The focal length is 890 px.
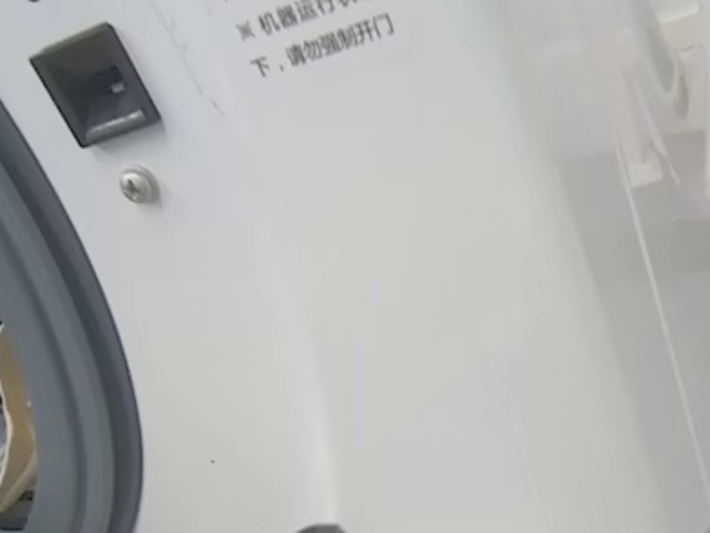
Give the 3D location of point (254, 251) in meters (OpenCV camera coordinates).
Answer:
(-0.020, -0.002, 0.191)

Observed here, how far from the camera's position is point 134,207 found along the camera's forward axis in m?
0.206

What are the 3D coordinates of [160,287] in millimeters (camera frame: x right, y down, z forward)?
(-43, 6, 215)

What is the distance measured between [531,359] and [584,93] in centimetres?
4.8

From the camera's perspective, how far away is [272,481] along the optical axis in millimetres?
229

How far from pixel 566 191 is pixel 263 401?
0.099 meters

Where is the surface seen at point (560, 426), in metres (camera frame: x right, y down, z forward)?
(0.039, 0.030, 0.165)

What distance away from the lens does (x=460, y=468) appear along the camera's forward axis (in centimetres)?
18.1

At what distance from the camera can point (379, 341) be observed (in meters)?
0.173

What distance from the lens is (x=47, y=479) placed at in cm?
26.6

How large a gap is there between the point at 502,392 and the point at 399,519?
4.9 cm

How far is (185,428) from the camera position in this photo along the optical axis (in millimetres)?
237

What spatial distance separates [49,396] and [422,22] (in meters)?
0.155

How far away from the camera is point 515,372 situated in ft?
0.536

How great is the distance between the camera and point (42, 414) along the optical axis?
25.0 centimetres

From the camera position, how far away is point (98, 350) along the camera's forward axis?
0.782ft

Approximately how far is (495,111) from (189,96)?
6.8cm
